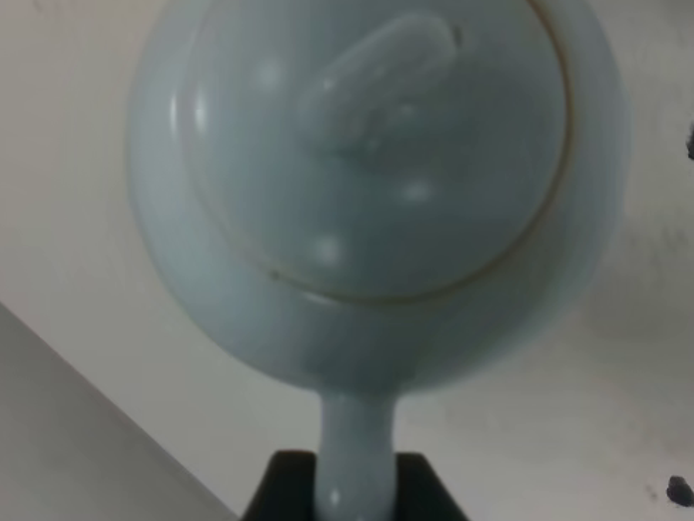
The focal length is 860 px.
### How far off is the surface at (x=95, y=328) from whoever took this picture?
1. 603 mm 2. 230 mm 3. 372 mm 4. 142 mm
3.

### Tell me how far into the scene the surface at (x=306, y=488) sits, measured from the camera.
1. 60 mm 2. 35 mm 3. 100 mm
3.

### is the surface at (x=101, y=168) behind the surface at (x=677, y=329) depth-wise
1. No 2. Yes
2.

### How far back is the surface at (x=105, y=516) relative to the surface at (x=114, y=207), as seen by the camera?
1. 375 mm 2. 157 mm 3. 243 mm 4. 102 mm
4.

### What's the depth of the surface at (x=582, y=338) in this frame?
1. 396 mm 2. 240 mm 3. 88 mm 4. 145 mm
2.

